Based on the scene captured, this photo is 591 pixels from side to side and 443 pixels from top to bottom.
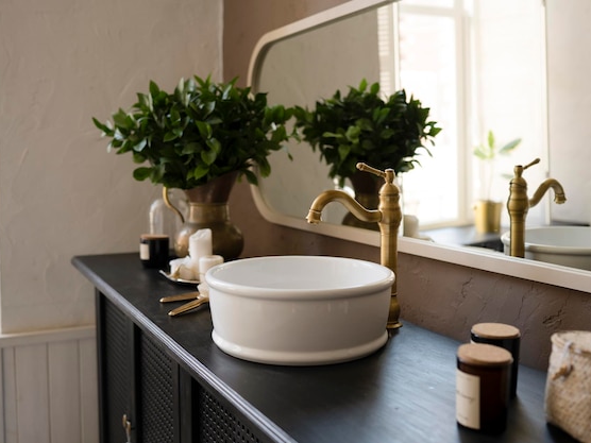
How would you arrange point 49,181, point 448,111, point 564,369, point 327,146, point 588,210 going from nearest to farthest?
1. point 564,369
2. point 588,210
3. point 448,111
4. point 327,146
5. point 49,181

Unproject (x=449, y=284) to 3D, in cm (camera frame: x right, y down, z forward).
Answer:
(30, 12, 138)

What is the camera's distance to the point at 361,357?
45.1 inches

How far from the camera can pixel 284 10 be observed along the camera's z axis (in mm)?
2003

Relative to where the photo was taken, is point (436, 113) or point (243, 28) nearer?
point (436, 113)

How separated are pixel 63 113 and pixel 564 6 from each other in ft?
5.22

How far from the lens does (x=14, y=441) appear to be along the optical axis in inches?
87.2

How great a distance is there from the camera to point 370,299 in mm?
1117

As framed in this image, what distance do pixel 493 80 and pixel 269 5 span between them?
101 cm

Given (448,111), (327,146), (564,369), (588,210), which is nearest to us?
(564,369)

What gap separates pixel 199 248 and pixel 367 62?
59cm

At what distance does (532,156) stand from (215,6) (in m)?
1.53

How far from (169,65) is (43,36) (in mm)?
404

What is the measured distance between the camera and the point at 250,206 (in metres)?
2.26

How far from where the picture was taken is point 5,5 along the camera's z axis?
83.6 inches

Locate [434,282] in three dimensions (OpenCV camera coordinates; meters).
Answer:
(0.28, 0.12, 1.43)

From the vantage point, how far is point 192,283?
1676 mm

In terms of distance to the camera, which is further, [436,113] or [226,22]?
[226,22]

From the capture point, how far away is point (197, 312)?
56.8 inches

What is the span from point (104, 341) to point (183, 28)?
3.49ft

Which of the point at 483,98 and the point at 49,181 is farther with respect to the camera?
the point at 49,181

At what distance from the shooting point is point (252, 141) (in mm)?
1784

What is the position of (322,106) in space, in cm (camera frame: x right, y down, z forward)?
(7, -29, 178)
